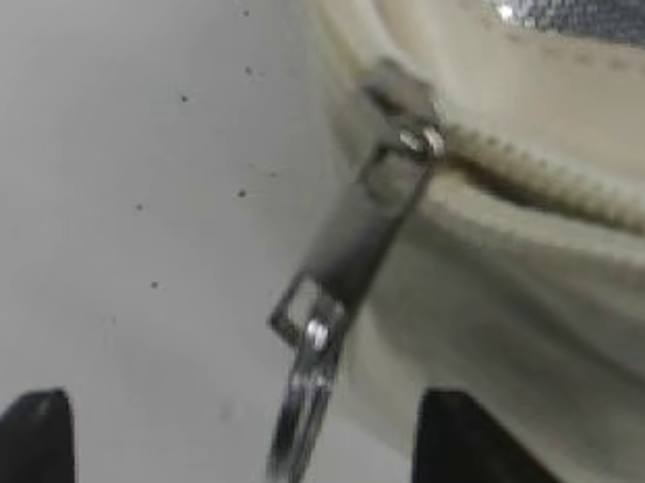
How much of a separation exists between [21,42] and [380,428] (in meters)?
0.157

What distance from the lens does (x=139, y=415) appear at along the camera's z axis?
24.8cm

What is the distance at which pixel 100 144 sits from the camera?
0.280 metres

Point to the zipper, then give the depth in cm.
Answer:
[631,206], 10.9 cm

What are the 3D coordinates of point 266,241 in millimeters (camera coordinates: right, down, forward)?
(-14, 0, 264)

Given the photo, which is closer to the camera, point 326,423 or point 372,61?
point 372,61

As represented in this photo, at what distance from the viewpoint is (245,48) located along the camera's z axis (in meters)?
0.288

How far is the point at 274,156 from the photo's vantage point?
0.274m

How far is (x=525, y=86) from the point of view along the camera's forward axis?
0.118 m

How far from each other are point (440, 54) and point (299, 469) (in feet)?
0.470

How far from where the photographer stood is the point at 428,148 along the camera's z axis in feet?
0.375

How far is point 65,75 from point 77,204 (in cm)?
4.3

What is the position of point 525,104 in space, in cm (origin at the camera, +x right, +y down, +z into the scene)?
(2.3, -1.5, 11.7)

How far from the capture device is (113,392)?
250 millimetres

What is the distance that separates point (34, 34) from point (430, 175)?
21.3cm

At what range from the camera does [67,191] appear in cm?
27.5

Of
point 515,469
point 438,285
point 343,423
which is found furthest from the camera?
point 343,423

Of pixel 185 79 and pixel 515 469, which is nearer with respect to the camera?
pixel 515 469
